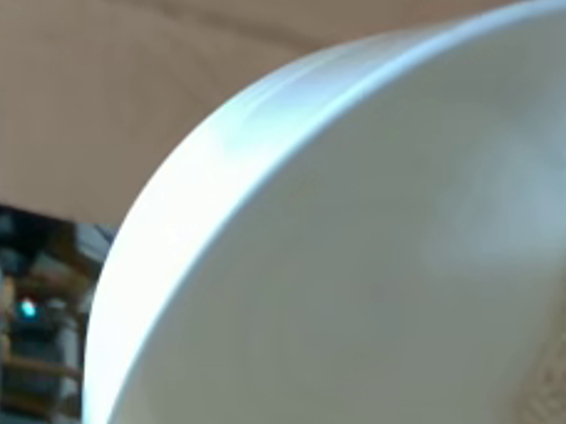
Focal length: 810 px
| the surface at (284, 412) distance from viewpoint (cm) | 13.3 |
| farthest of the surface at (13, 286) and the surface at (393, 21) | surface at (13, 286) |
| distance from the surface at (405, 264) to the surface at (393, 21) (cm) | 19.3 |
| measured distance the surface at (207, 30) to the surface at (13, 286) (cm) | 136.5 |
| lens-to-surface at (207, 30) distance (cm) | 29.7 |
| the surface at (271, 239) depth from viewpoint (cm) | 12.2 |
